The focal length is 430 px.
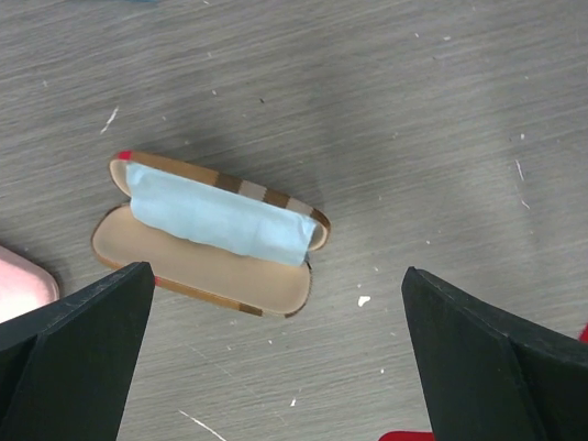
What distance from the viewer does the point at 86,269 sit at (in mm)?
344

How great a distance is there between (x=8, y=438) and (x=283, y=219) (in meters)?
0.226

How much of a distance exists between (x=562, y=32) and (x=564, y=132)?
0.230 feet

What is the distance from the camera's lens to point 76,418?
0.306ft

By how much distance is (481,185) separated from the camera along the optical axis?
0.327 metres

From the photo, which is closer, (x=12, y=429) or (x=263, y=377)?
(x=12, y=429)

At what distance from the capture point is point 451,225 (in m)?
0.333

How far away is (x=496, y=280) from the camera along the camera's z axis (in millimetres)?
339

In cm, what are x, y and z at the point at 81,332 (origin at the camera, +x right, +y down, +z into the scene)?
(-4.8, 2.5, 9.6)

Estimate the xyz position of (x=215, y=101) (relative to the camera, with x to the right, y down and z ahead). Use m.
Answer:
(-0.058, -0.088, 0.320)

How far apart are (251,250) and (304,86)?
0.128 metres

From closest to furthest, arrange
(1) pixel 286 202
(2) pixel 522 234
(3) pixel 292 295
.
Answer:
(1) pixel 286 202 < (3) pixel 292 295 < (2) pixel 522 234

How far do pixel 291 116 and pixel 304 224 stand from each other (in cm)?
8.9

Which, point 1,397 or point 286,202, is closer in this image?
point 1,397

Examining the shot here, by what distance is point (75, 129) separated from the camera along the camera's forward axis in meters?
0.325

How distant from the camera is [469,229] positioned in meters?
0.333

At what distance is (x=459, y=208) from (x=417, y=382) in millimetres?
147

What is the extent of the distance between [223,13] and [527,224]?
276 mm

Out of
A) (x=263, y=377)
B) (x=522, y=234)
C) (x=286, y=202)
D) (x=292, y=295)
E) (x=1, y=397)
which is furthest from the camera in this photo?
(x=263, y=377)

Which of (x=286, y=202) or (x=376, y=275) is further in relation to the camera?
(x=376, y=275)

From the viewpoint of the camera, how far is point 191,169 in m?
0.278

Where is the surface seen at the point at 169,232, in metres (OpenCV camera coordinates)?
(-0.095, 0.009, 0.328)

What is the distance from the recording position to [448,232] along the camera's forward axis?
334 millimetres
